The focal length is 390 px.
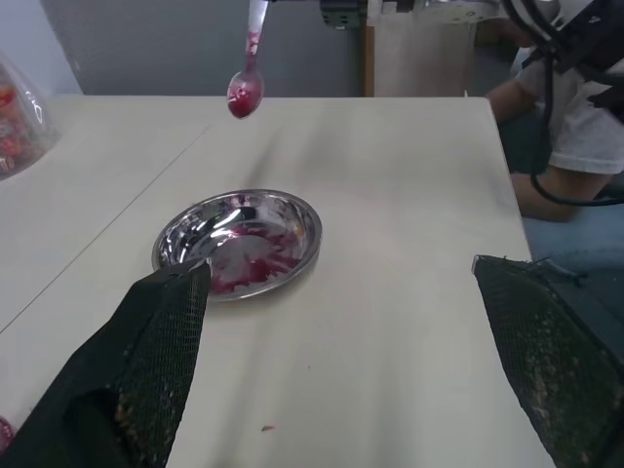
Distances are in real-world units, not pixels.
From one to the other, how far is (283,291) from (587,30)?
272 mm

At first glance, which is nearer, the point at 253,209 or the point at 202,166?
the point at 253,209

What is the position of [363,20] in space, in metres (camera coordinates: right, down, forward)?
(0.040, -0.169, 0.298)

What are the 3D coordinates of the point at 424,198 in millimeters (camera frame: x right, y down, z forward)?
(110, -38, 376)

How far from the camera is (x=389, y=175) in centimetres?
41.5

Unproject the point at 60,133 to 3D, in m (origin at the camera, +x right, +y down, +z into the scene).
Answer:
(-0.383, -0.161, 0.587)

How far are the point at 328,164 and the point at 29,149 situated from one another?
404 mm

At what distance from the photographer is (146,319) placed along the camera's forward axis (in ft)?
0.215

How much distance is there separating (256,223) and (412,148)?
21.8cm

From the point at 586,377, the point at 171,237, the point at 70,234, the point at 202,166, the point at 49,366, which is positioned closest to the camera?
the point at 586,377

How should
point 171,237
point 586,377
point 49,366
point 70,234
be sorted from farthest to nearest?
1. point 70,234
2. point 171,237
3. point 49,366
4. point 586,377

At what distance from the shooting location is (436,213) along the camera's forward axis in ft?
1.171

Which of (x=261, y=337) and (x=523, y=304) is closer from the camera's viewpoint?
(x=523, y=304)

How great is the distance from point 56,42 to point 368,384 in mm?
897

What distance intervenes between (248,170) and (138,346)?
0.401m

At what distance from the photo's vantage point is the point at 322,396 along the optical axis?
0.230m

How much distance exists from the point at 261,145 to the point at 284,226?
18.5 centimetres

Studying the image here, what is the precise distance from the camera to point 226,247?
339mm

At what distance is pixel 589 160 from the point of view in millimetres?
555

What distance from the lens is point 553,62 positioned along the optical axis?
0.907 ft

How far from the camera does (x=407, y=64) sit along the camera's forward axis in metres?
0.830

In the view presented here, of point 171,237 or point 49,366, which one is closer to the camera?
point 49,366

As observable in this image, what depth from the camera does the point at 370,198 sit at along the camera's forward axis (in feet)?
1.254
